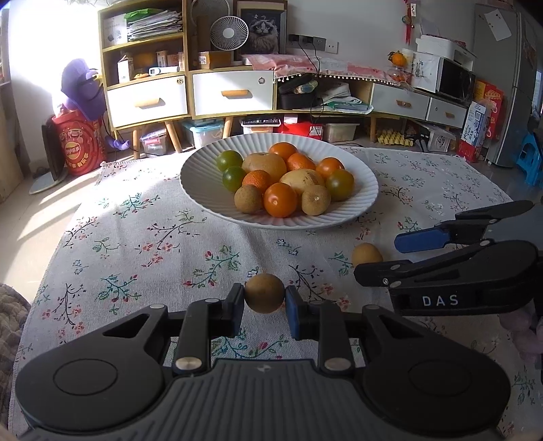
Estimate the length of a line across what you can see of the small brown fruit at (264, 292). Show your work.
Actual size ≈ 2.4 cm
Edges: (264, 273), (264, 313)
Size in the image = 313 − 273 = 40 px
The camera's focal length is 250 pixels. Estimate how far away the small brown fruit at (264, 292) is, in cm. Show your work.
Distance = focal length × actual size ÷ size in the image = 250 × 2.4 ÷ 40 = 15.0 cm
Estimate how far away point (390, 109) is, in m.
1.15
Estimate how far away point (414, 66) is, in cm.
114.7
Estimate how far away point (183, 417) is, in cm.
4.1
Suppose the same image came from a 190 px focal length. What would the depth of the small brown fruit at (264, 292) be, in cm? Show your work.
Distance = focal length × actual size ÷ size in the image = 190 × 2.4 ÷ 40 = 11.4 cm
